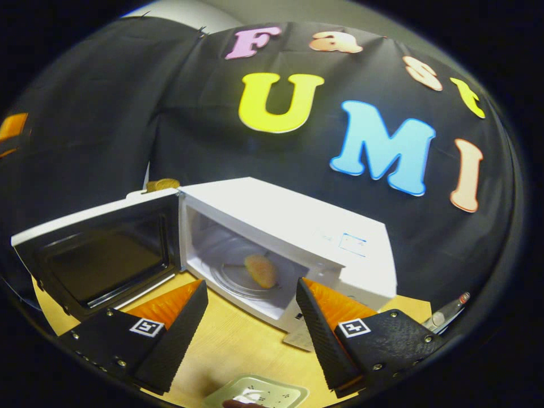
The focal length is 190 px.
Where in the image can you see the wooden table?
(235,345)

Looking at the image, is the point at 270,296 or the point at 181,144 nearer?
the point at 270,296

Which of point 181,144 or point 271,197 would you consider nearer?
point 271,197

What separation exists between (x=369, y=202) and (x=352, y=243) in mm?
326

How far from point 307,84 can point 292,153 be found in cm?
30.3

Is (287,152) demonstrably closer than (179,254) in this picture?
No

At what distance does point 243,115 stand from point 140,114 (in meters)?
0.554

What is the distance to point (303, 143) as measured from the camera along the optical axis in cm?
55.9

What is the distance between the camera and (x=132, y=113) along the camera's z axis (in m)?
0.600

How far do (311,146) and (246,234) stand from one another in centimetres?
43.1

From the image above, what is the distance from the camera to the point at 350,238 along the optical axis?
10.42 inches

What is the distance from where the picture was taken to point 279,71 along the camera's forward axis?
0.515 m

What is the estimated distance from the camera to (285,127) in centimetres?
56.2

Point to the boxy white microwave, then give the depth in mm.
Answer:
(286,226), 262 mm

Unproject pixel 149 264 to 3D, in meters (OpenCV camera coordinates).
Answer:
(-0.256, 0.145, 0.298)

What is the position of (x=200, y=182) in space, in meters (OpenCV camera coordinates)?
(-0.319, -0.113, 0.760)

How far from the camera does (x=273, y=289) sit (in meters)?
0.350

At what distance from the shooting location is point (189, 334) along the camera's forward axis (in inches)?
3.11

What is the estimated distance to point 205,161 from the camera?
0.730 meters
